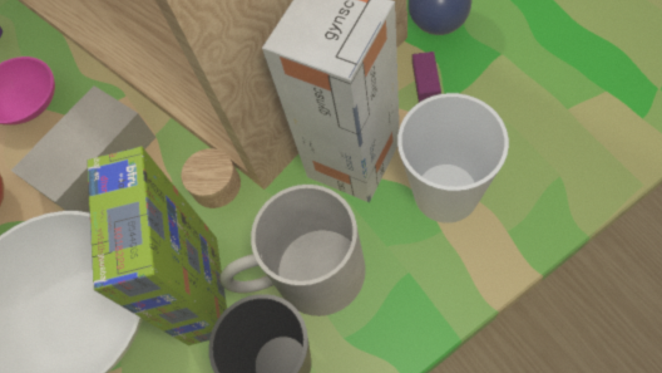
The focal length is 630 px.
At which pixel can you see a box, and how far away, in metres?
(339, 83), 0.422 metres

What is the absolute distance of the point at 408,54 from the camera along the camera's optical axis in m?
0.663

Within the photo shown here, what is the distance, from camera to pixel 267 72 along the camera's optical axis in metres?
0.499

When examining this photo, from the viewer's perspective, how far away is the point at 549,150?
1.962ft

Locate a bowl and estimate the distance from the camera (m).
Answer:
(36, 317), 0.585 m

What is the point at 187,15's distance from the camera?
39.2 centimetres

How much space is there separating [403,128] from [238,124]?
132 mm

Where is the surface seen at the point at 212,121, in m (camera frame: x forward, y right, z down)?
(0.637, -0.117, -0.065)

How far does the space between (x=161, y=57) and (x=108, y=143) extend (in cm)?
12.6

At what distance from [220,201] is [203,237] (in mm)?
63

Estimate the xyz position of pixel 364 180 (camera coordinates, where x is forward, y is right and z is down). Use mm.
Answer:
(553, 30, -6)

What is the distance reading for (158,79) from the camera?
665 mm

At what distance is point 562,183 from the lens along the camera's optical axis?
58.2 centimetres

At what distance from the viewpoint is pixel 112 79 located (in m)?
0.692

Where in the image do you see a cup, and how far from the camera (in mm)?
(451, 153), 584 mm

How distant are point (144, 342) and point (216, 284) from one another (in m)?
0.084

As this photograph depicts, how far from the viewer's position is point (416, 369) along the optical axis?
0.530 meters

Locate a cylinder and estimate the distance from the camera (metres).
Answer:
[211, 178], 0.592 metres
